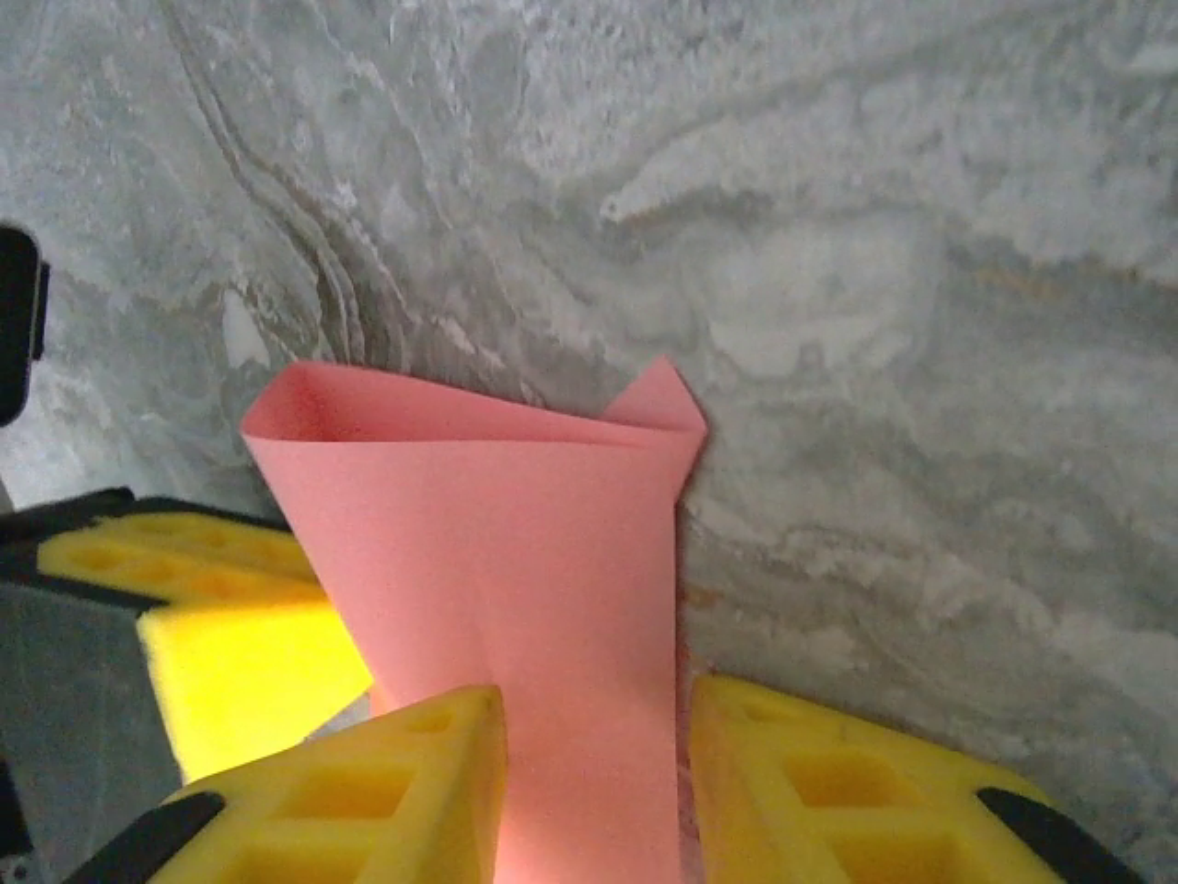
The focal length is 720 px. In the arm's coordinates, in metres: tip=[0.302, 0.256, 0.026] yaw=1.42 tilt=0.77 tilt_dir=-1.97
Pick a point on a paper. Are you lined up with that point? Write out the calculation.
Paper: at (488, 538)
Spot straight below the gripper: (628, 695)
Error right in the image ≈ -0.018 m
Error up in the image ≈ 0.020 m
Image right, in the arm's axes = (cos(yaw), sin(yaw)) = (cos(1.42), sin(1.42)) = (0.150, 0.989)
Image up, in the arm's axes = (-sin(yaw), cos(yaw)) = (-0.989, 0.150)
Move = error right × image right + error up × image up = -0.018 × (0.150, 0.989) + 0.020 × (-0.989, 0.150) = (-0.022, -0.015) m
Target = tip + move = (0.302, 0.256) + (-0.022, -0.015) = (0.280, 0.241) m
Distance to move = √((-0.022)² + (-0.015)²) = 0.027 m
Lined up (within 0.02 m)? 0.027 ≥ 0.02, so no
